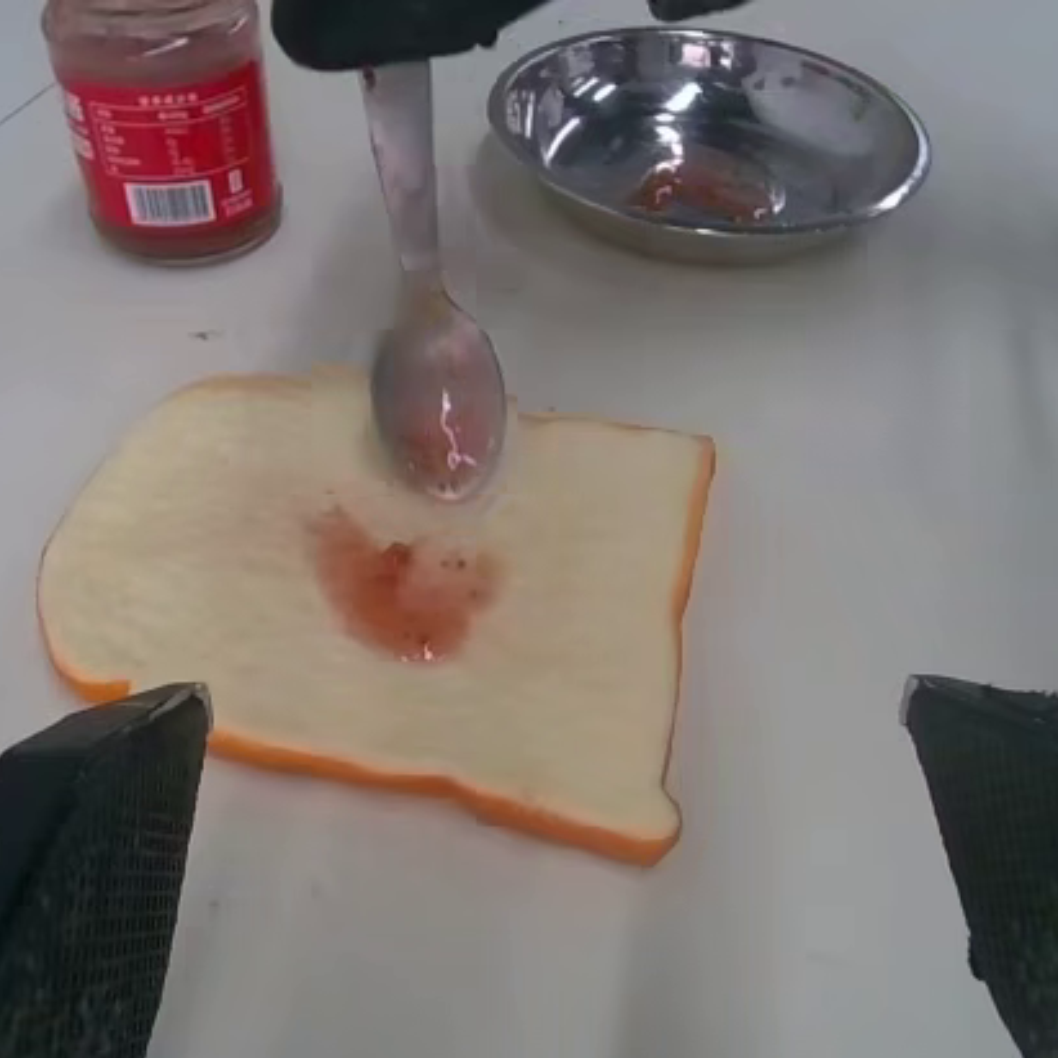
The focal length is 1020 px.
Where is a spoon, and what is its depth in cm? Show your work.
Location: (438, 384)
Endpoints: (401, 66), (449, 499)
Size in pixels = √((449 - 401)² + (499 - 66)²) = 436 px
Real size ≈ 9.2 cm
Depth = focal length × real size / size in pixels = 1020 × 9.2 / 436 = 21.5 cm
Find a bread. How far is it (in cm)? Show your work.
Location: (480, 655)
Endpoints: (53, 539), (682, 652)
Size in pixels = √((682 - 53)² + (652 - 539)²) = 639 px
Real size ≈ 14.3 cm
Depth = focal length × real size / size in pixels = 1020 × 14.3 / 639 = 22.8 cm
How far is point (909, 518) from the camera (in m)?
0.254
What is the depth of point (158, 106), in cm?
27.2
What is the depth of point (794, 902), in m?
0.187
